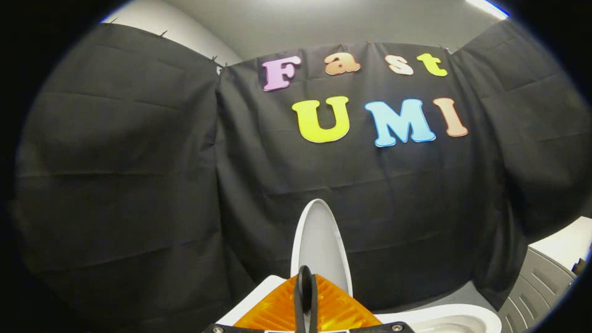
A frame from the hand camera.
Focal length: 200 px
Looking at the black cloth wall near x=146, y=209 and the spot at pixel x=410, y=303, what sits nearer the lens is the black cloth wall near x=146, y=209.
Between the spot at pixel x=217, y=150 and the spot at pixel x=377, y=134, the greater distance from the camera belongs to the spot at pixel x=217, y=150.
